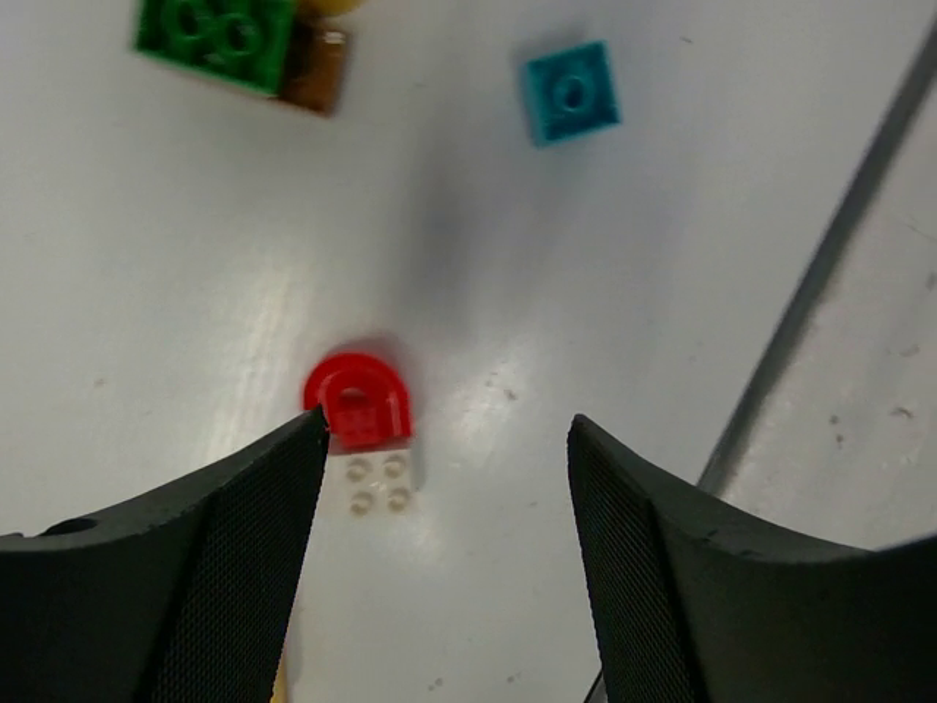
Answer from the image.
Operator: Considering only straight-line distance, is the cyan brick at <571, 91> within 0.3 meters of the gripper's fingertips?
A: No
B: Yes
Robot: B
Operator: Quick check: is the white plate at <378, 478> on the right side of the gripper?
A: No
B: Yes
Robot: A
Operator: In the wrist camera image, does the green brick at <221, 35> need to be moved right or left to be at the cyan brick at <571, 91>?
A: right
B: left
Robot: A
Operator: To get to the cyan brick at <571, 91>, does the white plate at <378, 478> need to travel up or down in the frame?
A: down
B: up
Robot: B
